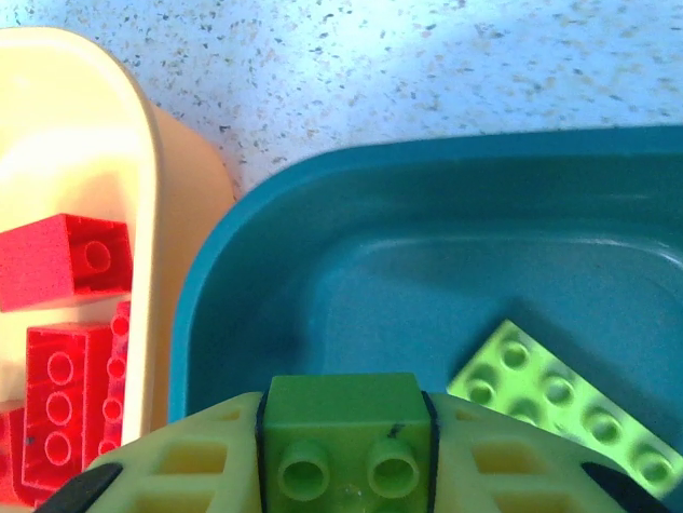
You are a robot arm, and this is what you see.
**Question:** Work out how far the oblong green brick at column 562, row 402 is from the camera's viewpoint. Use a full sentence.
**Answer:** From where the picture was taken, the oblong green brick at column 562, row 402 is about 0.127 metres away.

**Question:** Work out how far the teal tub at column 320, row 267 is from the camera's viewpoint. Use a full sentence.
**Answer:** From where the picture was taken, the teal tub at column 320, row 267 is about 0.154 metres away.

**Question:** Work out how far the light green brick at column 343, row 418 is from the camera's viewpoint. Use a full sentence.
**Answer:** From where the picture was taken, the light green brick at column 343, row 418 is about 0.075 metres away.

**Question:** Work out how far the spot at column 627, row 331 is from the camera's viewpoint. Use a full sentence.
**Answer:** From where the picture was taken, the spot at column 627, row 331 is about 0.131 metres away.

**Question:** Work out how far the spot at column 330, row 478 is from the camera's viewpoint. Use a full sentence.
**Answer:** From where the picture was taken, the spot at column 330, row 478 is about 0.076 metres away.

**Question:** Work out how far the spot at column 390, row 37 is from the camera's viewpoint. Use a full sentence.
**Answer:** From where the picture was taken, the spot at column 390, row 37 is about 0.160 metres away.

